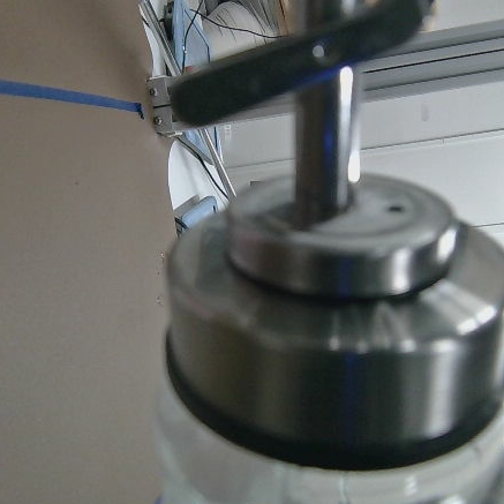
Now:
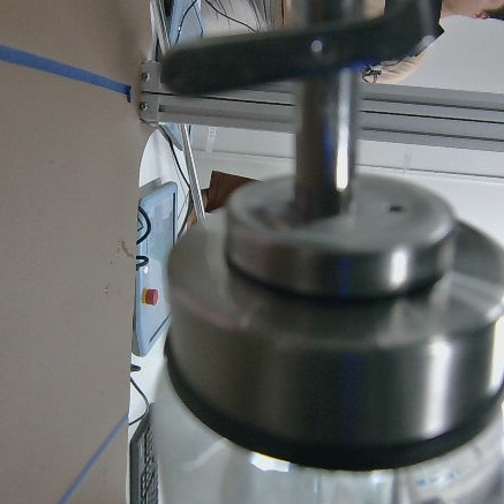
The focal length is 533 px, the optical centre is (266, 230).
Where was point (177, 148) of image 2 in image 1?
[207, 163]
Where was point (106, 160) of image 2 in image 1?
[132, 177]
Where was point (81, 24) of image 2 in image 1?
[79, 52]
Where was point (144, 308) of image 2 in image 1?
hidden
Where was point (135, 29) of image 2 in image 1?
[134, 50]
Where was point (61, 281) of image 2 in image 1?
[111, 295]
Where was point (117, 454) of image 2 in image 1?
hidden
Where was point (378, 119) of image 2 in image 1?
[385, 77]
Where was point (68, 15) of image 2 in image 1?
[64, 45]
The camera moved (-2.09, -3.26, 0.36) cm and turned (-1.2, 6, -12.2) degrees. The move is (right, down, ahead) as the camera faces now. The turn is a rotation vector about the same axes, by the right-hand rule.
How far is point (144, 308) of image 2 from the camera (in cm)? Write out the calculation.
In image 1: hidden, so can't triangulate
Depth ≈ 96.5 cm
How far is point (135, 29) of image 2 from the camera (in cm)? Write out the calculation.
In image 1: (134, 50)
Lens distortion: small
Corrected for the turn = (134, 50) rotated by (1.2, -6, 12.2) degrees = (116, 1)
Disparity in y = 1 - 29 = -28 px
Pixels from centre = 1 - 230 = -229 px
Depth = (focal length × move down - pixels from centre × move ahead) / disparity = (533 × (-3.26) - (-229) × 0.36) / (-28) = (-1737.58 - (-82.44)) / (-28) = -1655.14 / (-28) = 59.1 cm
